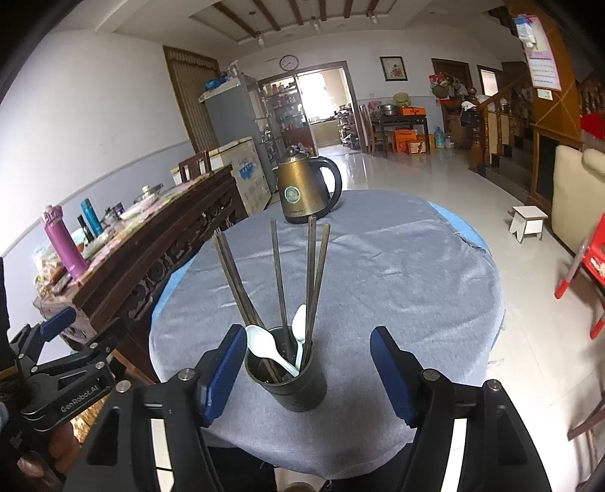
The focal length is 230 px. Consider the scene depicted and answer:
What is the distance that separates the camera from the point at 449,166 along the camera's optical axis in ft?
8.850

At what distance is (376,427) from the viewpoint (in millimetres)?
228

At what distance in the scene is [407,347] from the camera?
0.307 m

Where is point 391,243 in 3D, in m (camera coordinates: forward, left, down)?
(0.518, -0.200, -0.054)

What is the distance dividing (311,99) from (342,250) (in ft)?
15.854

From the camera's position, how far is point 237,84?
86.45 inches

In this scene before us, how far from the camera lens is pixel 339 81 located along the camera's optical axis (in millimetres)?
3563

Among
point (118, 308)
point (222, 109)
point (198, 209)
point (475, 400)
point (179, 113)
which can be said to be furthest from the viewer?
point (222, 109)

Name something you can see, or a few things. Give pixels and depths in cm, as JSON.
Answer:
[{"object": "kettle", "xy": [303, 193], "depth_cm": 66.7}, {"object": "grey-clothed round table", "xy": [378, 265], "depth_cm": 46.9}]

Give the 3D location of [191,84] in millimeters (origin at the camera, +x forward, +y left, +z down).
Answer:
(2067, 1524, -2413)

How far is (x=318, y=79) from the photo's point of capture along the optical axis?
3580 millimetres

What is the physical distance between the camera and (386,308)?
0.376m

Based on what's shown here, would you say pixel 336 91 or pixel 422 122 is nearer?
pixel 422 122

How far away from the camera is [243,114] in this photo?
8.114 ft

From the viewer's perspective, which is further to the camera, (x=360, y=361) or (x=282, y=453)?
(x=360, y=361)

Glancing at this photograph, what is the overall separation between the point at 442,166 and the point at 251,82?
2.998 meters

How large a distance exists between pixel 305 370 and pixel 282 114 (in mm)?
4915

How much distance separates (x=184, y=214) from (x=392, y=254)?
2.259 ft
